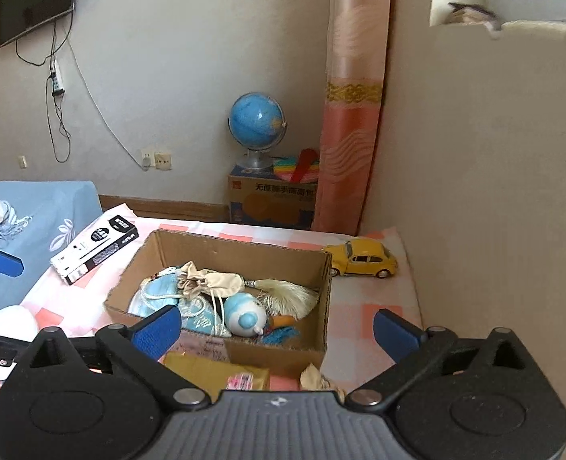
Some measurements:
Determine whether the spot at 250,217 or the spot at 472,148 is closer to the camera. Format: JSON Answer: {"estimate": "spot at 472,148"}
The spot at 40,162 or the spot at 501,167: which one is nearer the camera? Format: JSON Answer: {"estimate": "spot at 501,167"}
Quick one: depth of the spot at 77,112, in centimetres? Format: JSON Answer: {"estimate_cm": 118.6}
